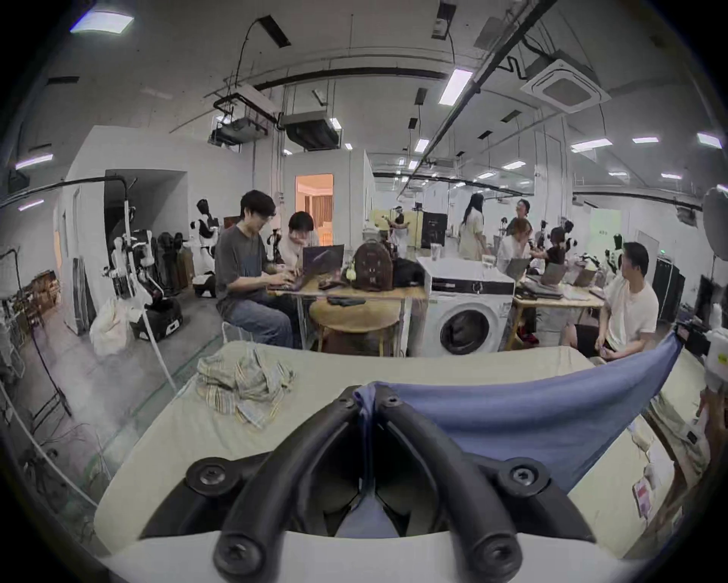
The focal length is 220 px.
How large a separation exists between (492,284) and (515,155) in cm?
724.7

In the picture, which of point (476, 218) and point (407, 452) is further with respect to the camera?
point (476, 218)

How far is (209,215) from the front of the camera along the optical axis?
2.670 m

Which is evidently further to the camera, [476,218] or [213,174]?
[213,174]

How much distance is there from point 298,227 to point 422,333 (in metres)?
1.275

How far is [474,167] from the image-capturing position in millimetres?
6720

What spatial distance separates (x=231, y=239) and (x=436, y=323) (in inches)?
55.79

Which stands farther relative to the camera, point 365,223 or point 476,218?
point 365,223

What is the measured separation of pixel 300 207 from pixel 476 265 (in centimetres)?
552.7

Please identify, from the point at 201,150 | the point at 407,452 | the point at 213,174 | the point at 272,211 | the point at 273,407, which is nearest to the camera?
the point at 407,452

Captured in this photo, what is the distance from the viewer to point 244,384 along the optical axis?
581mm

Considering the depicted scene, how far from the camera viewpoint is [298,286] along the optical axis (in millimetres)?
1260

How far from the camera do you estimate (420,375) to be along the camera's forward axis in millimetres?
816

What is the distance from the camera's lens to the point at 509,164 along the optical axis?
536.1 centimetres

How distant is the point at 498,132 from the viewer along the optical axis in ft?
17.612

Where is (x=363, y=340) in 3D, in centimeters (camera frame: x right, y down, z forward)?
(-1.4, 50.0, 219.3)

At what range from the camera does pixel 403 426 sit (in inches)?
2.80

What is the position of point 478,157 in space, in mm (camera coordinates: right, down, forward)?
(4397, -5195, 6553)

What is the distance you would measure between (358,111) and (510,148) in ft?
16.920

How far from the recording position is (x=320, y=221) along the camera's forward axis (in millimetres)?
5961

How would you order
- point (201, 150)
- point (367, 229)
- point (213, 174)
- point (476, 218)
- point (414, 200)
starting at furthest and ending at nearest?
point (414, 200) → point (367, 229) → point (213, 174) → point (201, 150) → point (476, 218)

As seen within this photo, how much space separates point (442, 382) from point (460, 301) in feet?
1.966

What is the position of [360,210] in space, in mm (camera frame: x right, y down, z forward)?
(-123, -2265, 5746)
